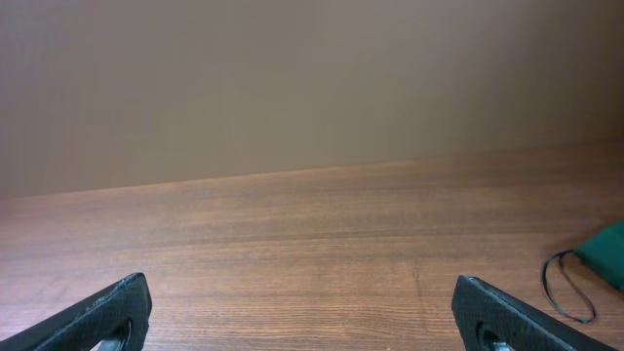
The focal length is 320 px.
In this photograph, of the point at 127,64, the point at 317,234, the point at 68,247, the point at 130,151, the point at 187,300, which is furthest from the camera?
the point at 130,151

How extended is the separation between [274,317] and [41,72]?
0.655 m

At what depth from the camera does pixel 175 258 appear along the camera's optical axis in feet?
1.435

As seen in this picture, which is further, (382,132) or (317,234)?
(382,132)

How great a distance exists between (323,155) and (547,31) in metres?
0.415

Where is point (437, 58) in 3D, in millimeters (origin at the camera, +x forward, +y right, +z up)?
(524, 213, 192)

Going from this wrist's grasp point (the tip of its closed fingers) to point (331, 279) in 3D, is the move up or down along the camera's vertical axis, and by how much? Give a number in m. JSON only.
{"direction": "down", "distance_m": 0.084}

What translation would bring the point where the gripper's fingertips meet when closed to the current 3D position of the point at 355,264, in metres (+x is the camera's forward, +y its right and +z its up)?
(0.279, 0.055, -0.072)

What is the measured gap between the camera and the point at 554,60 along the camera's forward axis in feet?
1.664

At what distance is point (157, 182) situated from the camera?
69.5 cm

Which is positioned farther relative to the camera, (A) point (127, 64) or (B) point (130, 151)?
(B) point (130, 151)

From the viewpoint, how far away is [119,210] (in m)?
0.604

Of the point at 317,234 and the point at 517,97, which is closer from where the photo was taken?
the point at 317,234

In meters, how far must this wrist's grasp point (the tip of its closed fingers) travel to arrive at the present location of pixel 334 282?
0.273

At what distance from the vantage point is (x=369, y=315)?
306mm

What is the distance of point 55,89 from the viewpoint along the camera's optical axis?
61.7cm

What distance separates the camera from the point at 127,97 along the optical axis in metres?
0.610

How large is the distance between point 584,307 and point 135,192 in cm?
73.0

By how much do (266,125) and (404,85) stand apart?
26.1 cm

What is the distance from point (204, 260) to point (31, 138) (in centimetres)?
55.8

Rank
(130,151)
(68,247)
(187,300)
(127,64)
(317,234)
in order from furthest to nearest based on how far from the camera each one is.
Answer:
1. (130,151)
2. (127,64)
3. (68,247)
4. (317,234)
5. (187,300)

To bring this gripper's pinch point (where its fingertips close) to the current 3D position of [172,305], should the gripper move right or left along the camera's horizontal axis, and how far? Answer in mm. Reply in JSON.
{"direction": "left", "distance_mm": 156}

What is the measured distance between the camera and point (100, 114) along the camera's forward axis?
0.632 meters

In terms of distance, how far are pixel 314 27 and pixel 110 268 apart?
0.477 m

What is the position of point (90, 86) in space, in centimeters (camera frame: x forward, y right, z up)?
(60.7, -42.4, 17.1)

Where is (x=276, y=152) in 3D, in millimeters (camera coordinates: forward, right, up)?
(633, -65, 43)

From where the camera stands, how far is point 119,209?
60.9 centimetres
